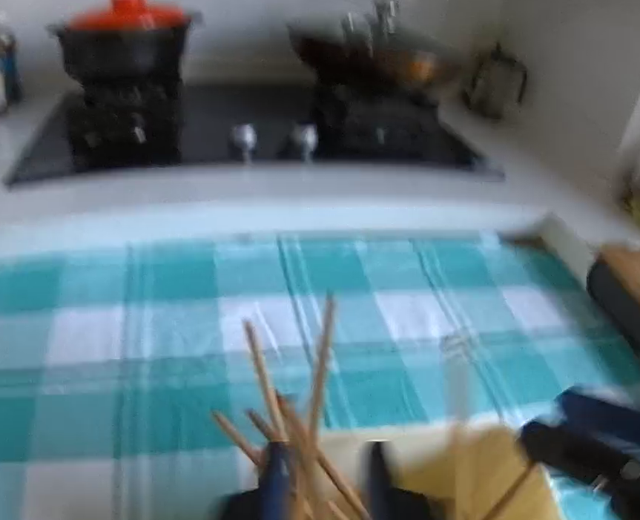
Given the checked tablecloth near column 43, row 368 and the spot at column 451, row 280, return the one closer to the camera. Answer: The checked tablecloth near column 43, row 368 is the nearer one.
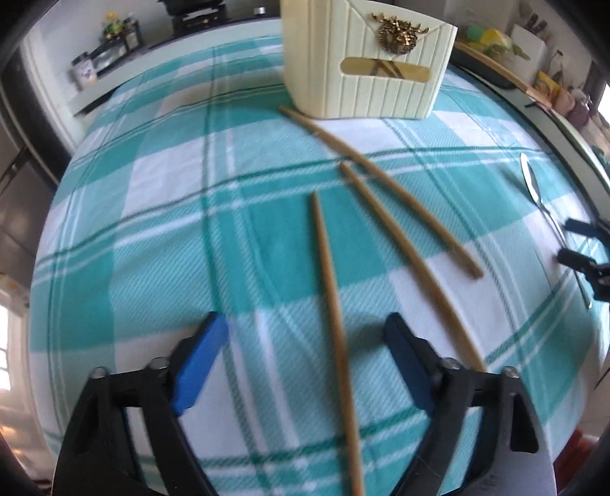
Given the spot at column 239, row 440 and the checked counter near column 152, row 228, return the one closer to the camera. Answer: The spot at column 239, row 440 is the nearer one.
